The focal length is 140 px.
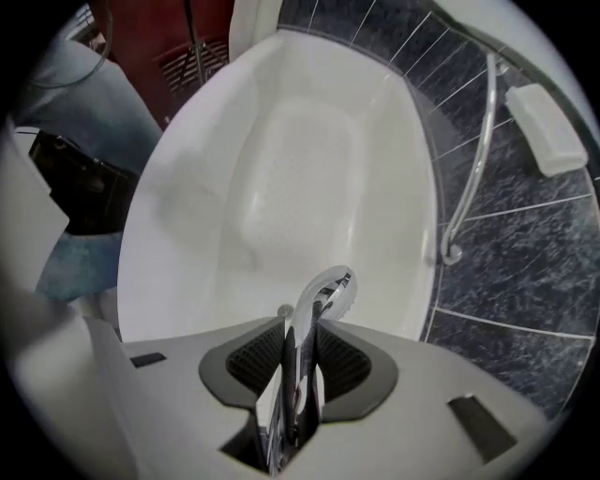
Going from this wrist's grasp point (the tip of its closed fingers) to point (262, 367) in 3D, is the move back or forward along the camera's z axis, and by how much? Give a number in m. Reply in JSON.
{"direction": "back", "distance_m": 0.035}

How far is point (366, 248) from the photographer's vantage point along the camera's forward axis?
329 millimetres

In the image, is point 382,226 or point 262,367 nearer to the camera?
point 262,367

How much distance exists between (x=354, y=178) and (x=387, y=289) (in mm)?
301

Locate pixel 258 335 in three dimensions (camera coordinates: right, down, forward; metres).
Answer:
(-0.026, 0.054, 0.073)

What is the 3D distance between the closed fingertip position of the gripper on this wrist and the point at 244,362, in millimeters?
55

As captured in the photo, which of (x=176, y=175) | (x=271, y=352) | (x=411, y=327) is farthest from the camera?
(x=411, y=327)

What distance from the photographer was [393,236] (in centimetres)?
32.8

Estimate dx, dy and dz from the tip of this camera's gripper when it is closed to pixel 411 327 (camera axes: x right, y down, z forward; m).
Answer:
(0.299, 0.172, 0.185)

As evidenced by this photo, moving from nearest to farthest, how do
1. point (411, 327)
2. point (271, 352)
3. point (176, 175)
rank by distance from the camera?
point (271, 352), point (176, 175), point (411, 327)

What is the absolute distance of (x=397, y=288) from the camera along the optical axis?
12.25 inches

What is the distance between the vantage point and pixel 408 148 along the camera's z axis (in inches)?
13.99

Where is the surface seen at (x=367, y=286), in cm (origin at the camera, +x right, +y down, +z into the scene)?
(15.6, 10.2, 31.7)

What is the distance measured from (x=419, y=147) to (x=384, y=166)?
201 millimetres

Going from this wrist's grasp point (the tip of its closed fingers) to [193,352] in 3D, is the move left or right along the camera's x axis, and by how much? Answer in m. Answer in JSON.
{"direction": "left", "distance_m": 0.044}

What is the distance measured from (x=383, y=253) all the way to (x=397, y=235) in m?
0.064

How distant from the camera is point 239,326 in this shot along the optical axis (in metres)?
0.080

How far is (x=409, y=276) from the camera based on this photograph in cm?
31.3

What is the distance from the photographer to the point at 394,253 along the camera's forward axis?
32.3 centimetres

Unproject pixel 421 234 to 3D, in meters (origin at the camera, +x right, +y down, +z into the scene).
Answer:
(0.328, -0.025, 0.323)

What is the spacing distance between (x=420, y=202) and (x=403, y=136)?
257mm

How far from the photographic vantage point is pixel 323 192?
13.78 inches

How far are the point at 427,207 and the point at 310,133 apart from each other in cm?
41.3

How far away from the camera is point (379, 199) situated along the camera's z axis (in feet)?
1.120

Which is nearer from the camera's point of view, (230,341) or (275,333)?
(230,341)

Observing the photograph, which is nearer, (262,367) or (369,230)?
(262,367)

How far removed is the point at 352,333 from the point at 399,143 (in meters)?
0.563
